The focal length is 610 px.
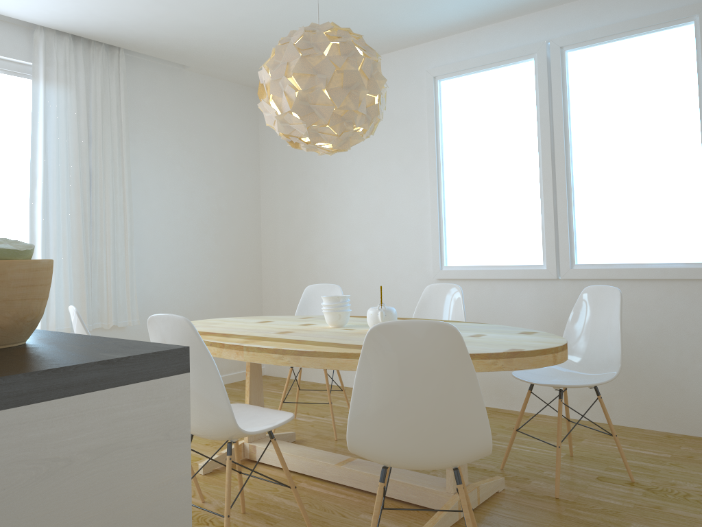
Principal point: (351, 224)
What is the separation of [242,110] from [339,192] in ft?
4.25

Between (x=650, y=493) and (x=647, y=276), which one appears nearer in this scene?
(x=650, y=493)

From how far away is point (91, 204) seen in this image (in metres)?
4.35

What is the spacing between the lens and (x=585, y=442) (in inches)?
134

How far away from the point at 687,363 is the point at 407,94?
8.76 ft

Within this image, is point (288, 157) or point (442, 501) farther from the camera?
point (288, 157)

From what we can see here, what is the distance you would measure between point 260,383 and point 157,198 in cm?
214

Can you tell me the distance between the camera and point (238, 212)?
5.53 metres

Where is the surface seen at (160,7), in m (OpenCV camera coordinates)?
(-1.21, -1.39, 3.87)

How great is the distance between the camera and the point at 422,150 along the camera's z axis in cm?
465

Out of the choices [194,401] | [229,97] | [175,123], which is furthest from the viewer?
[229,97]

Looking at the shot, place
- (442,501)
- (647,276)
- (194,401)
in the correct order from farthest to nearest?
1. (647,276)
2. (442,501)
3. (194,401)

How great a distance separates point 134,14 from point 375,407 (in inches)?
129

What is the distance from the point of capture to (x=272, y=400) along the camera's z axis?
15.2ft

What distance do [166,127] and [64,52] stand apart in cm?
97

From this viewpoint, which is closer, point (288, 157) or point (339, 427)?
point (339, 427)

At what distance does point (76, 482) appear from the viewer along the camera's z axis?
79cm

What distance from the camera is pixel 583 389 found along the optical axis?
387 cm

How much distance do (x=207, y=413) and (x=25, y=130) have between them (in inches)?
119

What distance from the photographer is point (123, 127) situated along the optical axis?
4582 mm

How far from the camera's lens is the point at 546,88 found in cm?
401

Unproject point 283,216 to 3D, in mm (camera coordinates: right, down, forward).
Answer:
(-619, -79, 5559)

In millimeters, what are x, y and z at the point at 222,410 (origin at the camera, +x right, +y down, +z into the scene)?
(-438, 629, 2066)
